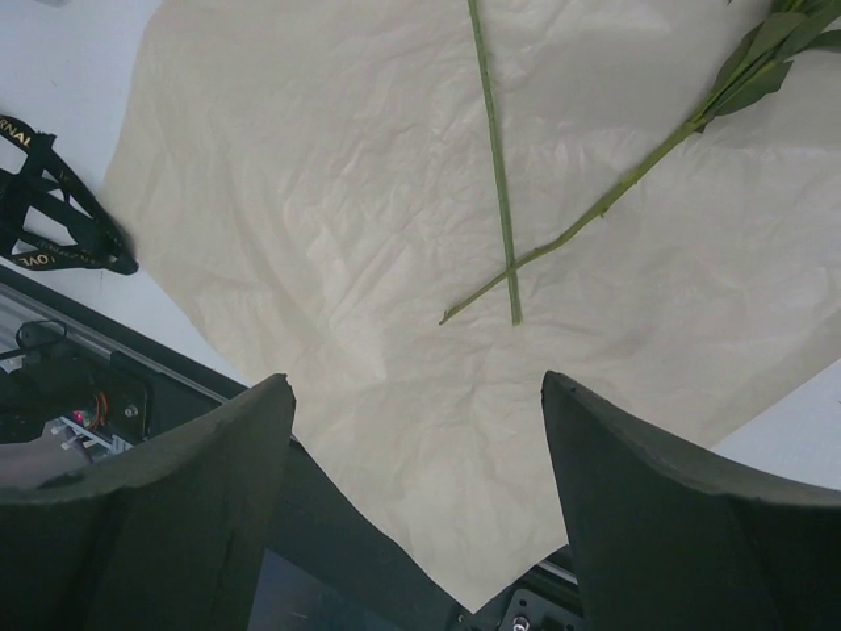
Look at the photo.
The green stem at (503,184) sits 23.5 cm from the gripper's fingertips.
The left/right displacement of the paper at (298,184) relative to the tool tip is 9.7 cm to the left.
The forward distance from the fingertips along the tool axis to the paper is 26.2 cm.
